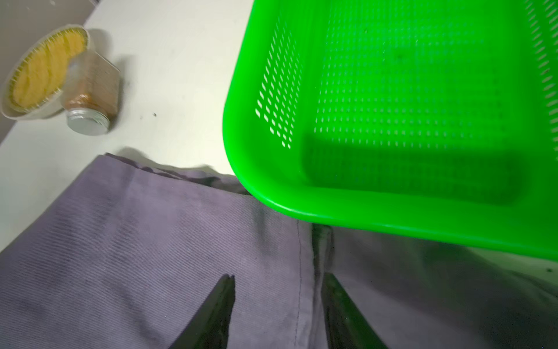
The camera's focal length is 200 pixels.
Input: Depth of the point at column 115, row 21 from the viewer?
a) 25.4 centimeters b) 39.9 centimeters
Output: b) 39.9 centimeters
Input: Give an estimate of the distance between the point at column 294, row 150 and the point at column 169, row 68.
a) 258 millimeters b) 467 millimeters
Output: a) 258 millimeters
